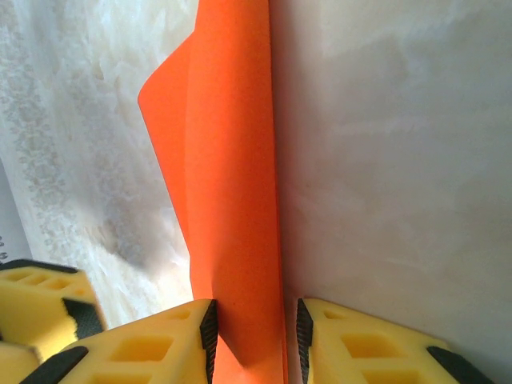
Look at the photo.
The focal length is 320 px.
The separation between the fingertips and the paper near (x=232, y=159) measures 1.9 inches.
